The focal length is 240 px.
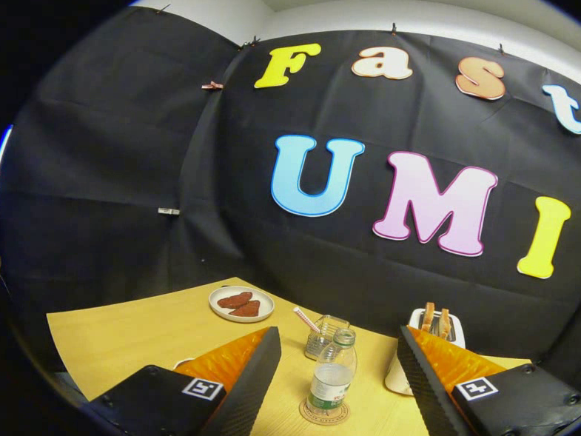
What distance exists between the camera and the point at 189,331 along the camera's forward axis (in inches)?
19.73

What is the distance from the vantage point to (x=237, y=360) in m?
0.096

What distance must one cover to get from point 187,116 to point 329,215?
88.0cm

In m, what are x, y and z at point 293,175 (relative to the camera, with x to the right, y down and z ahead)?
(0.006, -0.169, 0.824)

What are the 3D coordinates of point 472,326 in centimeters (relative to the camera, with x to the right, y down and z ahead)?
(52.8, 37.7, 50.3)

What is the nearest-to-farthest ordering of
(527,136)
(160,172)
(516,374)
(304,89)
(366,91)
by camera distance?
(516,374)
(527,136)
(366,91)
(304,89)
(160,172)

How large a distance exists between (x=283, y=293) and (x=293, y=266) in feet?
0.431

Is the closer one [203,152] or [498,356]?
[498,356]

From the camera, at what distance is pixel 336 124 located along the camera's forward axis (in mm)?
752

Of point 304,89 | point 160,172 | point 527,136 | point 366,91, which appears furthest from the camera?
point 160,172

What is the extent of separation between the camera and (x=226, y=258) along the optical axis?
3.292 feet

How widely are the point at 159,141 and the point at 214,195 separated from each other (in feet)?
1.313

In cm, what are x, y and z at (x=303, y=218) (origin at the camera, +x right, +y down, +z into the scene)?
(4.3, 0.0, 79.9)

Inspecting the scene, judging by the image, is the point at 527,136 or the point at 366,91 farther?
the point at 366,91

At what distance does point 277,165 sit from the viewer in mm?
861

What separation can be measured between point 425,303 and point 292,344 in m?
0.408

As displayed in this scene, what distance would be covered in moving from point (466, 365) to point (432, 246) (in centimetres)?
61.3

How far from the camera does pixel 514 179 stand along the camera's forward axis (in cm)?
46.6

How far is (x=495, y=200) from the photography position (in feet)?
1.631

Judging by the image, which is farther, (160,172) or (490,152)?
(160,172)

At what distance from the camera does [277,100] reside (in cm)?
88.6

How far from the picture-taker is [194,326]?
53.1 cm

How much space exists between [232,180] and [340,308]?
2.296 ft
